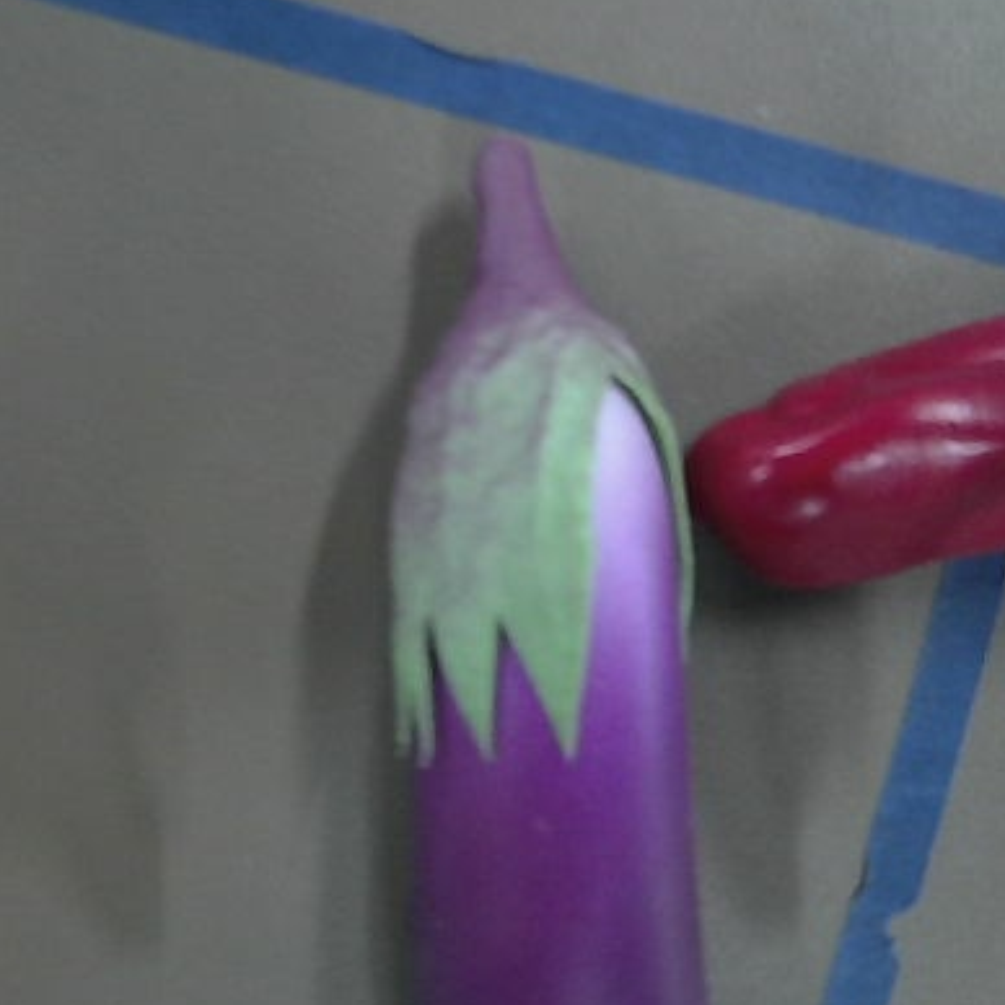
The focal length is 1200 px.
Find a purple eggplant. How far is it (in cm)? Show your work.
Pixel: (537, 516)
Opposite edges: (397, 608), (687, 597)
Size in pixels = sqrt((687 - 397)^2 + (608 - 597)^2) = 290 px
True size ≈ 3.7 cm
Distance from the camera = focal length * true size / size in pixels = 1200 * 3.7 / 290 = 15.3 cm
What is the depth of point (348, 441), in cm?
17.6
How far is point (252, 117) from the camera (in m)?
0.175
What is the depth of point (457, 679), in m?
0.147
